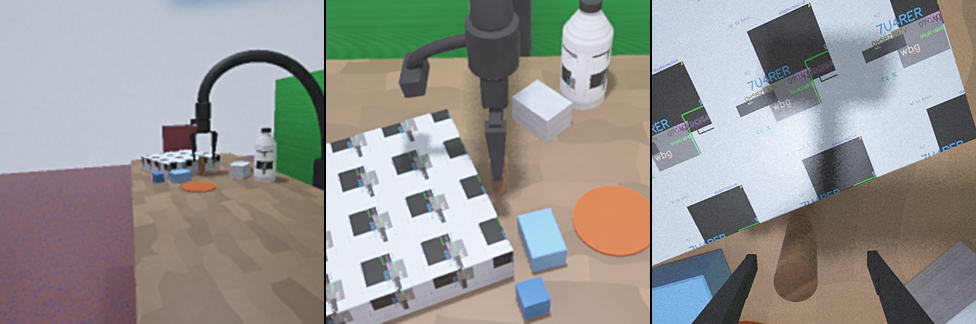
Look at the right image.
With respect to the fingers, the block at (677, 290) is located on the left.
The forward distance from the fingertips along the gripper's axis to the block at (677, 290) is 1.8 cm.
